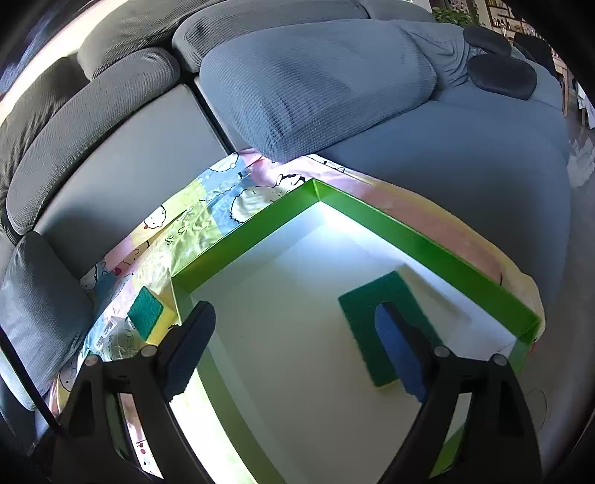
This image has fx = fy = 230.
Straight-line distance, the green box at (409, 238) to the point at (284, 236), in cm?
16.6

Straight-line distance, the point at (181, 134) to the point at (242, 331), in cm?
52.1

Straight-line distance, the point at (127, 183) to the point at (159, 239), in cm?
18.3

